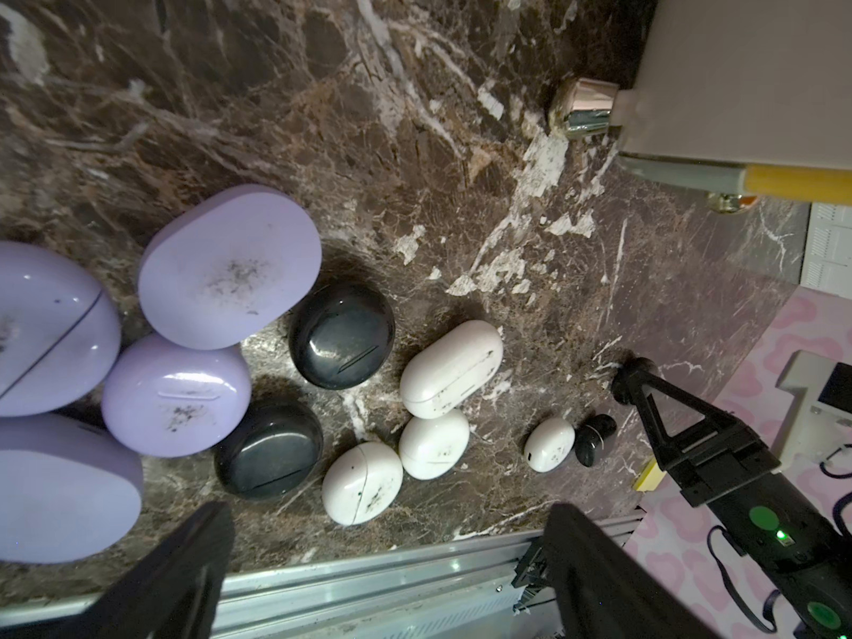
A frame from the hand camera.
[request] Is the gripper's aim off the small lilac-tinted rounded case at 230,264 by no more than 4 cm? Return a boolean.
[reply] False
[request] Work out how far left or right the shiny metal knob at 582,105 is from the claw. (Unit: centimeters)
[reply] Right 8.9 cm.
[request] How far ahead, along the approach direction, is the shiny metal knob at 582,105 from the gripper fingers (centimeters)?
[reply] Approx. 12.5 cm.
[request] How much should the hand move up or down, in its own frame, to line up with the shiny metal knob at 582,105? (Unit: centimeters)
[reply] Up 9.6 cm.
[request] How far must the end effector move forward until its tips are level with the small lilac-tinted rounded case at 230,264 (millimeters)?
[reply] Approx. 44 mm.
